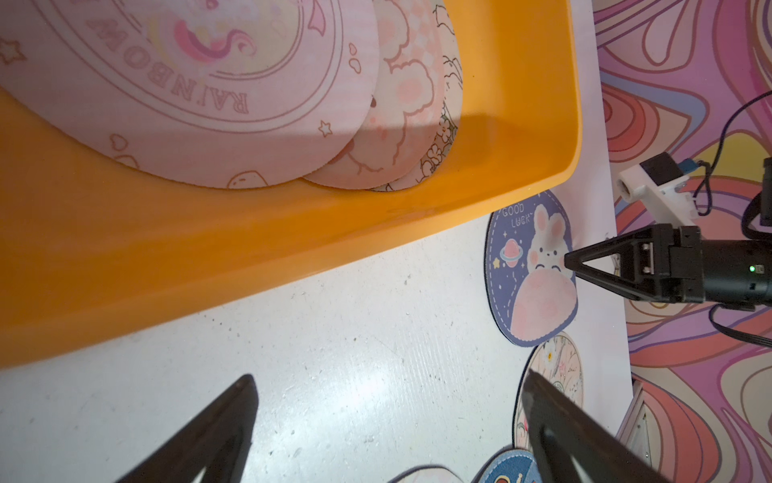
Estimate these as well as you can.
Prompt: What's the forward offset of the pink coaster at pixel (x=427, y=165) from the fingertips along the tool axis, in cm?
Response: Still 14.7 centimeters.

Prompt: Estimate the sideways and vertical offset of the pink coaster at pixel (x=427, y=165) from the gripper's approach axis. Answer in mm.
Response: Aligning the claw with the pink coaster at pixel (x=427, y=165) in the end effector's frame takes 33 millimeters right and 41 millimeters up.

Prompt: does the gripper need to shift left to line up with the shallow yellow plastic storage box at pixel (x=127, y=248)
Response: yes

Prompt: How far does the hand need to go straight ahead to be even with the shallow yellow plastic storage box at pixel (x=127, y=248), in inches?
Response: Roughly 1.4 inches.

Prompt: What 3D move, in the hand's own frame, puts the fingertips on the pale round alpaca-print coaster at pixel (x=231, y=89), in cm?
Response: Shift 7.4 centimeters left, 8.9 centimeters up and 8.3 centimeters forward.

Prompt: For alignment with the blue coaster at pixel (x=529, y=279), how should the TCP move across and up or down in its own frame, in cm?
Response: Aligning the claw with the blue coaster at pixel (x=529, y=279) in the tool frame takes 16.3 centimeters right and 8.8 centimeters down.

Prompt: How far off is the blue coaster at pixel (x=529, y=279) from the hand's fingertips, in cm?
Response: Approximately 26.5 centimeters.

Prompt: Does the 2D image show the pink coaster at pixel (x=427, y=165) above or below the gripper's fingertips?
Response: The pink coaster at pixel (x=427, y=165) appears above the gripper's fingertips in the 2D image.

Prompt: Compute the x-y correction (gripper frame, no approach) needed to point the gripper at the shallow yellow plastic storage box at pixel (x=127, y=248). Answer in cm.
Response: You'd move 10.7 centimeters left and 3.4 centimeters up.

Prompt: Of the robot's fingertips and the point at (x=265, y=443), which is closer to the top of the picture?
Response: The robot's fingertips are nearer the top of the picture than the point at (x=265, y=443).

